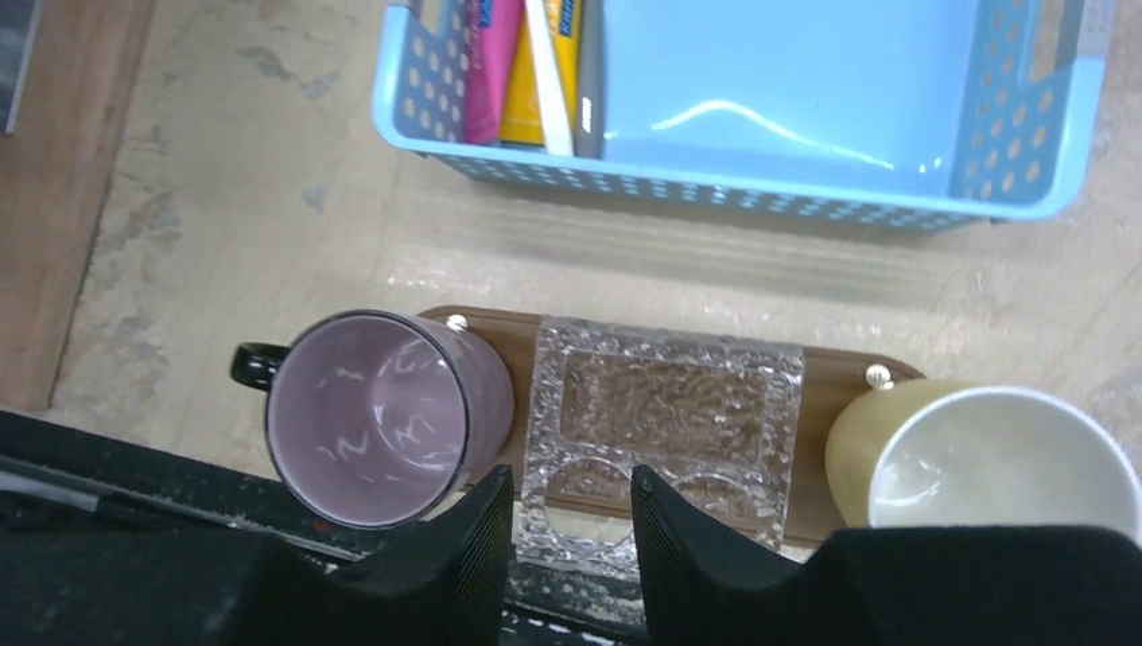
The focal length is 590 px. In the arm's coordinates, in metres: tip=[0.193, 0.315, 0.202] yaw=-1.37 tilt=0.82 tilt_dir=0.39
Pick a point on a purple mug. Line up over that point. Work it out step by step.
Purple mug: pixel (391, 404)
Spot straight below the gripper: (612, 438)
Gap right in the picture: about -0.129 m
Gap up in the picture: about 0.009 m
Picture right, in the arm's axes = (cos(yaw), sin(yaw)) = (cos(-1.37), sin(-1.37)) = (0.199, -0.980)
Picture up, in the arm's axes = (-sin(yaw), cos(yaw)) = (0.980, 0.199)
Move = gap right * picture right + gap up * picture up = -0.129 * (0.199, -0.980) + 0.009 * (0.980, 0.199) = (-0.017, 0.128) m
New position = tip + move = (0.193, 0.315) + (-0.017, 0.128) = (0.176, 0.443) m
Distance to move = sqrt((-0.017)^2 + 0.128^2) = 0.129 m
Lined up before moving (within 0.02 m)? 0.129 >= 0.02, so no
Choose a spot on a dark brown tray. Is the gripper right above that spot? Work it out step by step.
Dark brown tray: pixel (509, 329)
Spot straight below the gripper: (612, 438)
Gap right in the picture: about -0.066 m
Gap up in the picture: about 0.049 m
Picture right, in the arm's axes = (cos(yaw), sin(yaw)) = (cos(-1.37), sin(-1.37)) = (0.199, -0.980)
Picture up, in the arm's axes = (-sin(yaw), cos(yaw)) = (0.980, 0.199)
Move = gap right * picture right + gap up * picture up = -0.066 * (0.199, -0.980) + 0.049 * (0.980, 0.199) = (0.035, 0.074) m
New position = tip + move = (0.193, 0.315) + (0.035, 0.074) = (0.228, 0.389) m
Distance to move = sqrt(0.035^2 + 0.074^2) = 0.082 m
Lined up (within 0.02 m)? 0.082 >= 0.02, so no
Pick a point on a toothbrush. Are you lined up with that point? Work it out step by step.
Toothbrush: pixel (552, 111)
Spot straight below the gripper: (612, 438)
Gap right in the picture: about -0.042 m
Gap up in the picture: about 0.169 m
Picture right, in the arm's axes = (cos(yaw), sin(yaw)) = (cos(-1.37), sin(-1.37)) = (0.199, -0.980)
Picture up, in the arm's axes = (-sin(yaw), cos(yaw)) = (0.980, 0.199)
Move = gap right * picture right + gap up * picture up = -0.042 * (0.199, -0.980) + 0.169 * (0.980, 0.199) = (0.157, 0.075) m
New position = tip + move = (0.193, 0.315) + (0.157, 0.075) = (0.350, 0.390) m
Distance to move = sqrt(0.157^2 + 0.075^2) = 0.174 m
Lined up (within 0.02 m)? 0.174 >= 0.02, so no
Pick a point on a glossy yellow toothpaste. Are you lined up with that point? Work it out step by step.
Glossy yellow toothpaste: pixel (521, 128)
Spot straight below the gripper: (612, 438)
Gap right in the picture: about -0.061 m
Gap up in the picture: about 0.165 m
Picture right, in the arm's axes = (cos(yaw), sin(yaw)) = (cos(-1.37), sin(-1.37)) = (0.199, -0.980)
Picture up, in the arm's axes = (-sin(yaw), cos(yaw)) = (0.980, 0.199)
Move = gap right * picture right + gap up * picture up = -0.061 * (0.199, -0.980) + 0.165 * (0.980, 0.199) = (0.150, 0.093) m
New position = tip + move = (0.193, 0.315) + (0.150, 0.093) = (0.343, 0.408) m
Distance to move = sqrt(0.150^2 + 0.093^2) = 0.176 m
Lined up (within 0.02 m)? 0.176 >= 0.02, so no
